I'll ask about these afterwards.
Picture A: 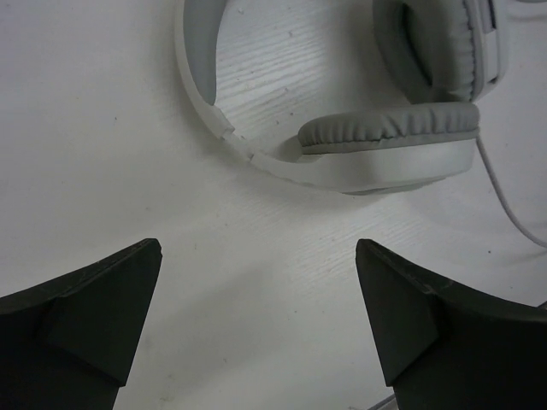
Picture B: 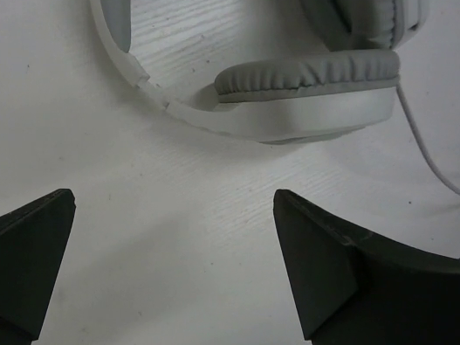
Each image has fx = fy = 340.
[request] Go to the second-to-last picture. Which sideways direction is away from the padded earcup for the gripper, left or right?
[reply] left
